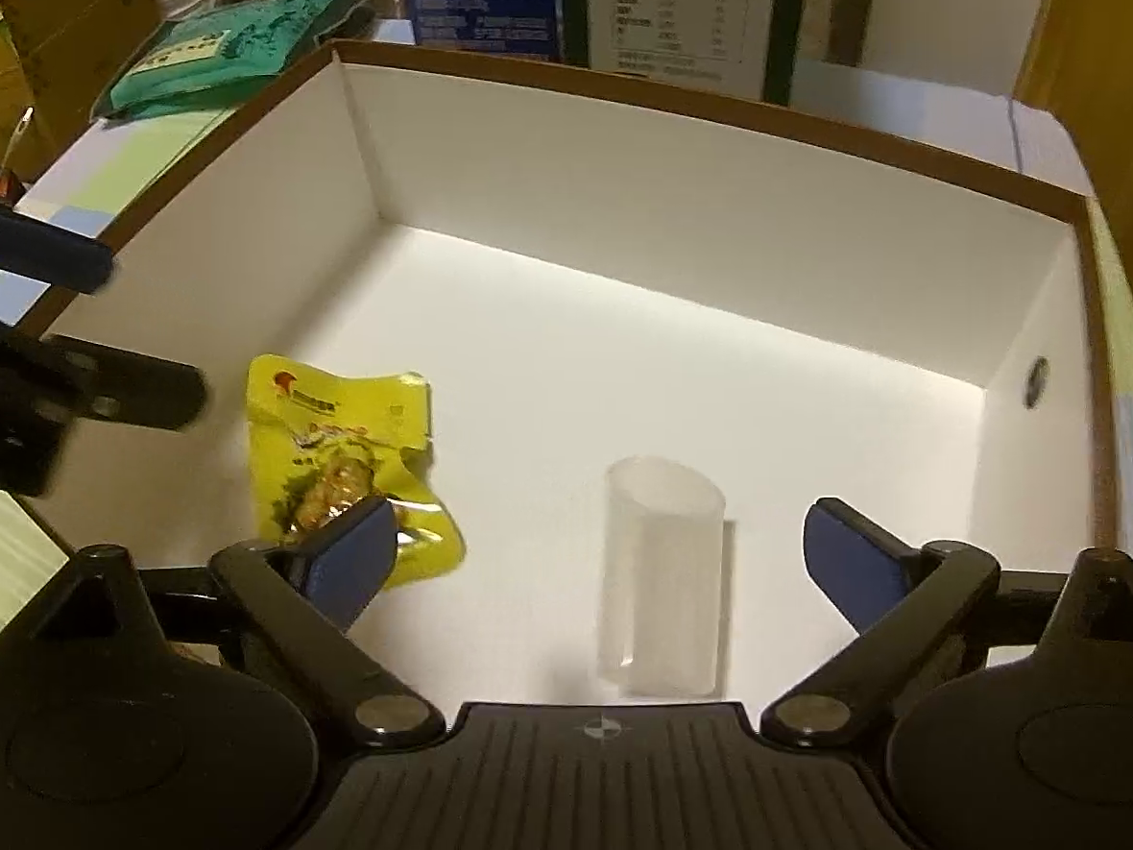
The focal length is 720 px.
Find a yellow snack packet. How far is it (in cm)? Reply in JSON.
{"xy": [333, 440], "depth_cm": 28.2}
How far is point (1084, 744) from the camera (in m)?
0.04
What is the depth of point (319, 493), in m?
0.27
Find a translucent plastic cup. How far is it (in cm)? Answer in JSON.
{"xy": [659, 621], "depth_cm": 24.6}
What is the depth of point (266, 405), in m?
0.28
